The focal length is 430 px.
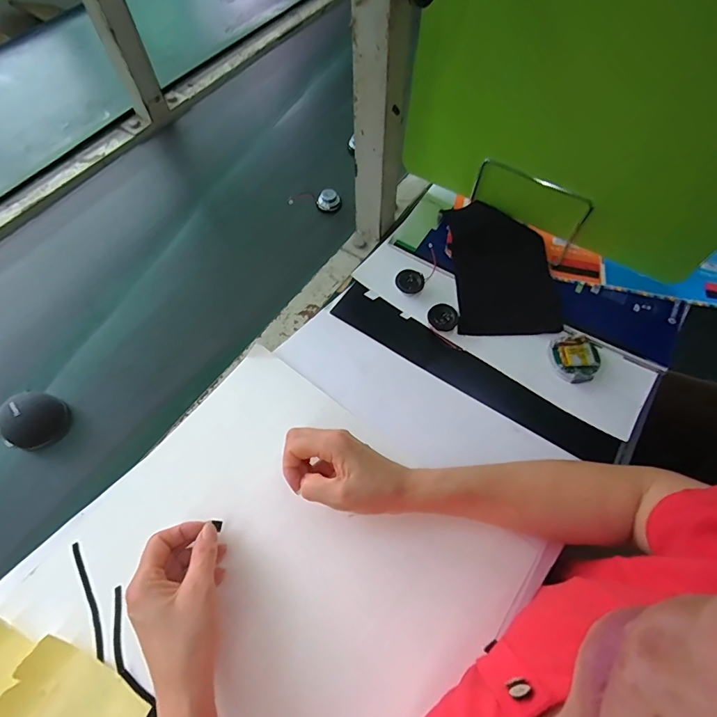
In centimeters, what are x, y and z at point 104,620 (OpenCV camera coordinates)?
(-22.8, 23.5, 38.5)

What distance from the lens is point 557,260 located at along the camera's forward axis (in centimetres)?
57.6

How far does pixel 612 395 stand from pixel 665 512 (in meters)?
0.169

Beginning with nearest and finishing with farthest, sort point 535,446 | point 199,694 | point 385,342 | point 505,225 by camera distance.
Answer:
point 199,694 < point 535,446 < point 385,342 < point 505,225

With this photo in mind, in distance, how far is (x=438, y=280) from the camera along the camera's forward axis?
0.559 meters

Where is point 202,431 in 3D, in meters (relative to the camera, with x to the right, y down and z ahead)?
(-0.174, 0.082, 0.479)

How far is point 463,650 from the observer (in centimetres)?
37.1

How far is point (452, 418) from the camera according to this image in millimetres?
476

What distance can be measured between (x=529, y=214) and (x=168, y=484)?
0.564 m

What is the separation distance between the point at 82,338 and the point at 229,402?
0.210 meters

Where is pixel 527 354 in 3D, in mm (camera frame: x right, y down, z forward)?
(200, -5, 507)

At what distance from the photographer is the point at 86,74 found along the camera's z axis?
78.9 centimetres

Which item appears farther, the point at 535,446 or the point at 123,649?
the point at 535,446

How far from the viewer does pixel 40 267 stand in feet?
1.916

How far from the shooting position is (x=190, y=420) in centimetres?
47.8

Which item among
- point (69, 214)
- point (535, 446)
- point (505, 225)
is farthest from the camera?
point (69, 214)

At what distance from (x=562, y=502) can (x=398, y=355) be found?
0.226 m

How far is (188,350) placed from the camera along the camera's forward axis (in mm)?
591

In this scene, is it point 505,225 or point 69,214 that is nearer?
point 505,225

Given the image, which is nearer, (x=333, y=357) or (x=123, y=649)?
(x=123, y=649)

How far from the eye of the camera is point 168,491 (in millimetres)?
450

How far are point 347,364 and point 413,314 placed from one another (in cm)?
10.8

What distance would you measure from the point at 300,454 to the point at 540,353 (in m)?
0.308
